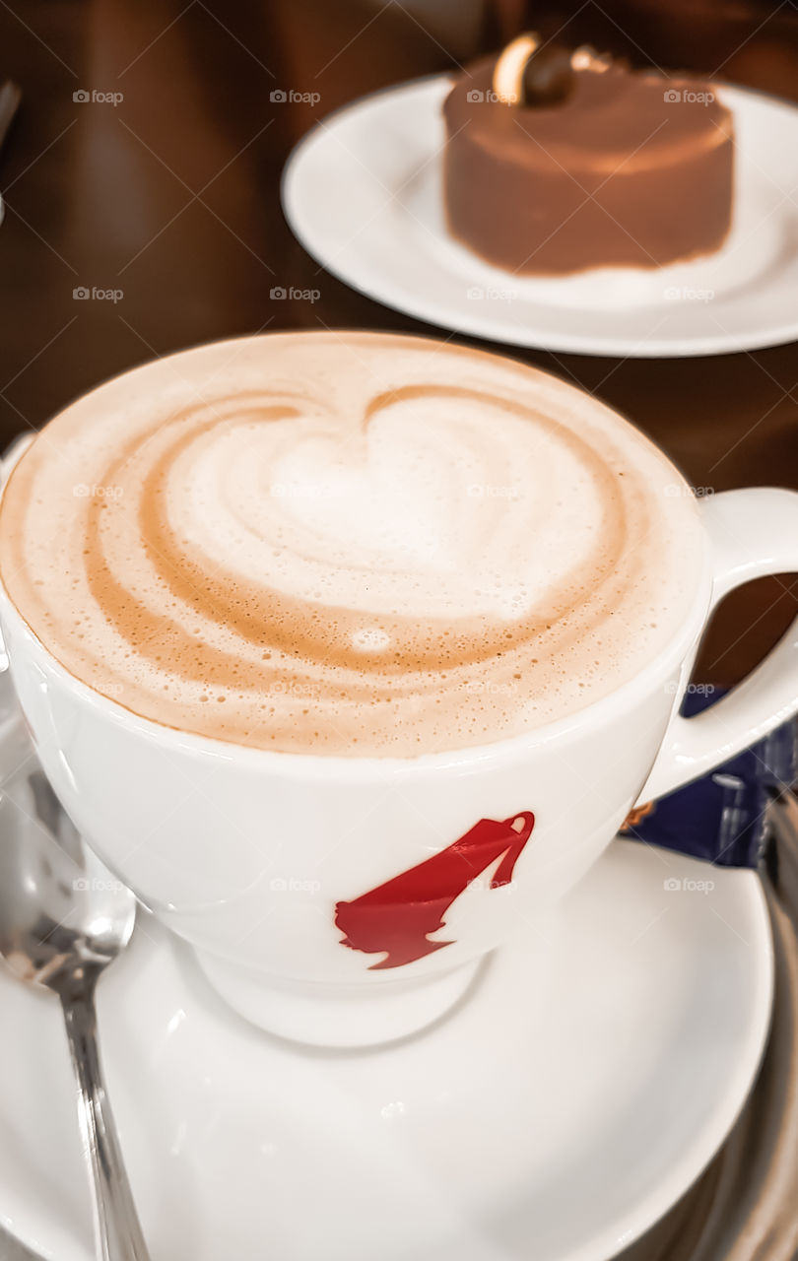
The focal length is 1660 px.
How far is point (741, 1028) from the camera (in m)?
0.267
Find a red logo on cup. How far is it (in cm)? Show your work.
Location: (429, 893)
Endpoints: (351, 949), (532, 818)
Size in pixels = sqrt((532 - 351)**2 + (949 - 818)**2) = 223 px
True size ~ 3.2 cm
Distance from the camera = focal length * true size / size in pixels = 1660 * 3.2 / 223 = 23.8 cm
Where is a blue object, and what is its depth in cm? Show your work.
Location: (724, 800)
Endpoints: (676, 850), (794, 724)
Size in pixels = sqrt((794 - 676)**2 + (850 - 724)**2) = 173 px
True size ~ 3.1 cm
Distance from the camera = focal length * true size / size in pixels = 1660 * 3.1 / 173 = 29.7 cm
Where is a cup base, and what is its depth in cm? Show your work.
Location: (337, 1003)
Endpoints: (213, 987), (453, 1005)
Size in pixels = sqrt((453 - 213)**2 + (1005 - 987)**2) = 241 px
True size ~ 3.9 cm
Distance from the camera = focal length * true size / size in pixels = 1660 * 3.9 / 241 = 26.9 cm
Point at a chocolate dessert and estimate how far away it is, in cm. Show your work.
Location: (582, 162)
Endpoints: (446, 144), (731, 181)
Size in pixels = sqrt((731 - 446)**2 + (181 - 144)**2) = 287 px
True size ~ 7.6 cm
Distance from the camera = focal length * true size / size in pixels = 1660 * 7.6 / 287 = 44.0 cm
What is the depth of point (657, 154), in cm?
42.8
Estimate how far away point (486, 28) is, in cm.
58.3
